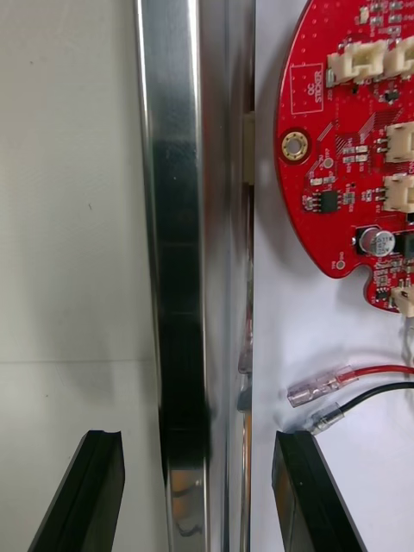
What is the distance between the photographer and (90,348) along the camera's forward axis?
0.359ft

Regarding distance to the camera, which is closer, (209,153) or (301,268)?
(209,153)

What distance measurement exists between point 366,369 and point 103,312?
0.083 m

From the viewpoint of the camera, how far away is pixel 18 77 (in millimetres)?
86

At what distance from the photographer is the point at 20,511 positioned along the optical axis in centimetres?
13.1

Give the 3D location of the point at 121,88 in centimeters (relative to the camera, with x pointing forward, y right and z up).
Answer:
(8.6, -2.0, 4.8)

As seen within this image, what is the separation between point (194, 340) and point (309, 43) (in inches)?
2.57

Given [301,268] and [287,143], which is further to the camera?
[301,268]

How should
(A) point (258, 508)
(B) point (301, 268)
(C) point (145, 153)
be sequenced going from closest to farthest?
(C) point (145, 153) < (B) point (301, 268) < (A) point (258, 508)

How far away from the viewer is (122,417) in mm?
117

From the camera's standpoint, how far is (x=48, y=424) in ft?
0.389

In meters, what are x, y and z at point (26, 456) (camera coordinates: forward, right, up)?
(0.123, -0.063, -0.066)

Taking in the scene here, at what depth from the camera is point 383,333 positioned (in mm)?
103

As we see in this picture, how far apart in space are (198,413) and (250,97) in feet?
0.255

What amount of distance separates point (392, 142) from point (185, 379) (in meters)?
0.070

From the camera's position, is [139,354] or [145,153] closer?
[145,153]

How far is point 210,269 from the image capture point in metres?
0.070

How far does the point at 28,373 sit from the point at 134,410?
0.123 ft

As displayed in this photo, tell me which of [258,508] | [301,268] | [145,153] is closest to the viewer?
[145,153]

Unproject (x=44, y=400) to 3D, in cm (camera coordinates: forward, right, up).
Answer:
(11.6, -5.3, -4.3)

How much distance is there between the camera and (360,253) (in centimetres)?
8.3

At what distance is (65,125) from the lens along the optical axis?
89 mm

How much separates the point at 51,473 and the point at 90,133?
0.394 ft
